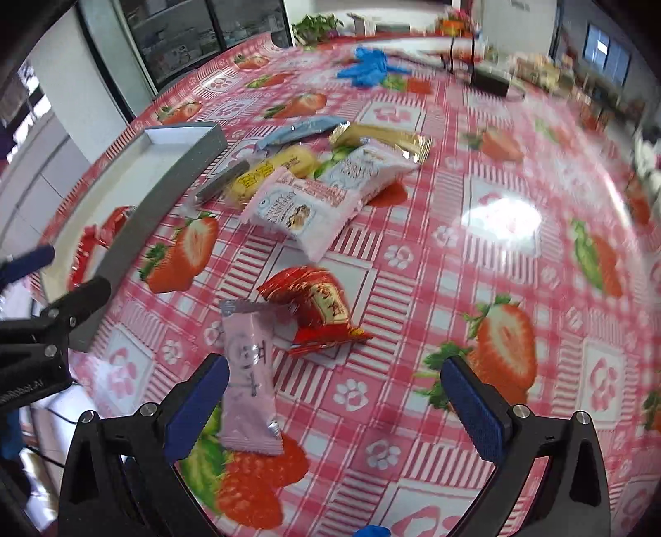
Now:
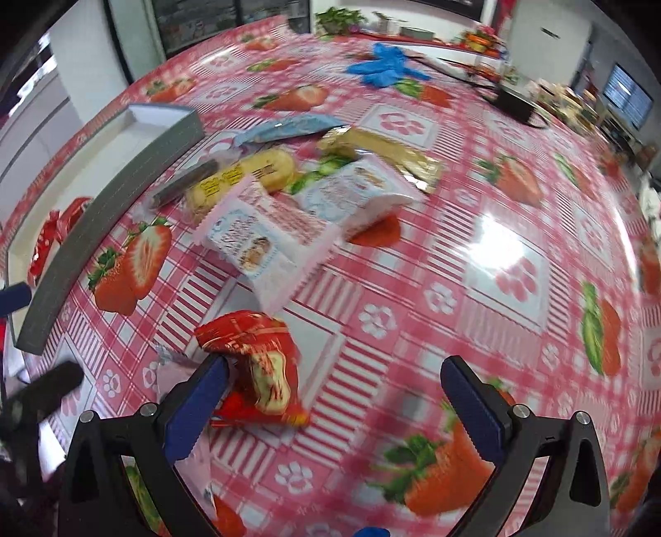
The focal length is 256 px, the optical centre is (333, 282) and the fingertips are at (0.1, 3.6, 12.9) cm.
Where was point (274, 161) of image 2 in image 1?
[297, 155]
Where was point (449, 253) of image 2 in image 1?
[447, 204]
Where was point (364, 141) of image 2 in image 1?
[365, 131]
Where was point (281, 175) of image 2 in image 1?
[305, 164]
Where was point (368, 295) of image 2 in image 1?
[389, 239]
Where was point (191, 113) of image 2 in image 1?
[215, 127]
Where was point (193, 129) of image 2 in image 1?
[218, 140]
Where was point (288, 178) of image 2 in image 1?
[311, 167]
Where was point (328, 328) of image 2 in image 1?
[362, 266]
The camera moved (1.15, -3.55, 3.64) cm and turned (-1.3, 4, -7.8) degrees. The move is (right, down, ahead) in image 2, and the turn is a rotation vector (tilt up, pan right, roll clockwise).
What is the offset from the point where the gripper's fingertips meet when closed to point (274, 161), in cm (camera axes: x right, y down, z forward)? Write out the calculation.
Same point in image 1: (297, 155)
Lens distortion: too large to triangulate
Depth by eye ≈ 16.2 cm
Right of the camera ≈ -4.1 cm
Down from the camera ≈ -8.5 cm
From the fingertips = (right, down, depth) − fingertips = (-4.1, -8.5, 16.2) − (0.1, 3.6, 12.9) = (-4.2, -12.1, 3.3) cm
If I closed now, would that point be between the fingertips? no
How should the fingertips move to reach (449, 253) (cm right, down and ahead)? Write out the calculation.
Same point in image 1: (447, 204)
Lens distortion: too large to triangulate
Depth by eye ≈ 14.8 cm
Right of the camera ≈ 7.3 cm
Down from the camera ≈ -1.8 cm
From the fingertips = (right, down, depth) − fingertips = (7.3, -1.8, 14.8) − (0.1, 3.6, 12.9) = (7.2, -5.4, 1.9) cm
If I closed now, would that point be between the fingertips? no
